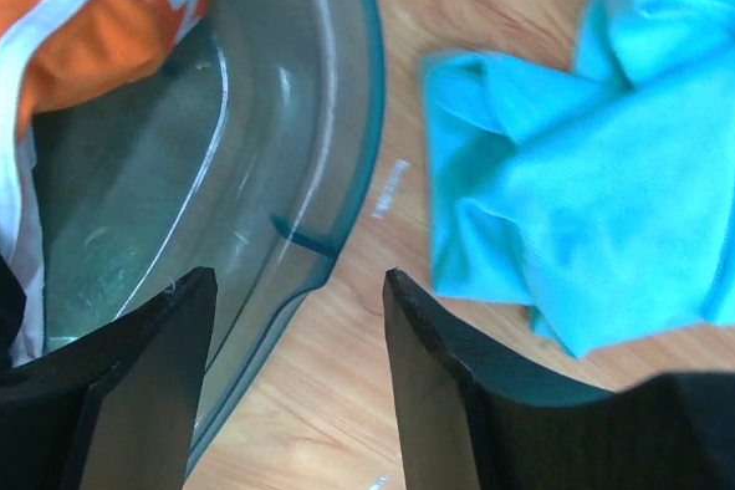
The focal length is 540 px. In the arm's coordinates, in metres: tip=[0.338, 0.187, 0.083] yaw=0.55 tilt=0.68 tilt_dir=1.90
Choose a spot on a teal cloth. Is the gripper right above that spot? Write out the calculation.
Teal cloth: at (642, 175)
Where the gripper would land: (278, 229)
Error right in the image ≈ 0.132 m
Error up in the image ≈ 0.024 m
Image right, in the arm's axes = (cos(yaw), sin(yaw)) = (cos(0.55), sin(0.55)) = (0.853, 0.523)
Image up, in the arm's axes = (-sin(yaw), cos(yaw)) = (-0.523, 0.853)
Move = error right × image right + error up × image up = 0.132 × (0.853, 0.523) + 0.024 × (-0.523, 0.853) = (0.100, 0.090) m
Target = tip + move = (0.338, 0.187) + (0.100, 0.090) = (0.438, 0.277) m
Length of the move = √(0.100² + 0.090²) = 0.135 m
Lined up (within 0.02 m)? 0.135 ≥ 0.02, so no
